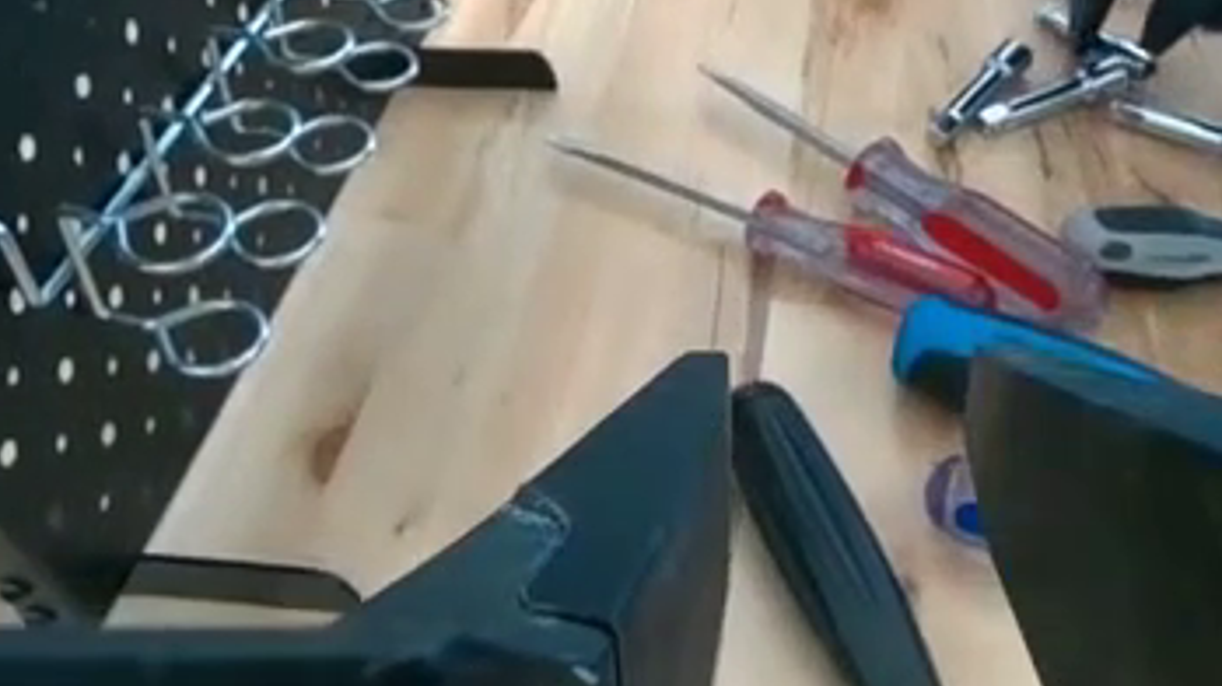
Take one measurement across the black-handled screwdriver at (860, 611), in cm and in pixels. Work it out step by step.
Physical size ≈ 2.7 cm
Endpoints: (817, 635), (903, 588)
Size in the image = √((903 − 817)² + (635 − 588)²) = 98 px
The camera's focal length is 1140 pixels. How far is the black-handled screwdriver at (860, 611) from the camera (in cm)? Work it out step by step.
Distance = focal length × physical size ÷ size in the image = 1140 × 2.7 ÷ 98 = 31.4 cm
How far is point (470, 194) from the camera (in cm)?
46.8
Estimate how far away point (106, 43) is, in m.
0.297
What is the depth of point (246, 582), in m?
0.327
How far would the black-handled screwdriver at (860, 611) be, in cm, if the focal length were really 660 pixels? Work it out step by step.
Distance = focal length × physical size ÷ size in the image = 660 × 2.7 ÷ 98 = 18.2 cm
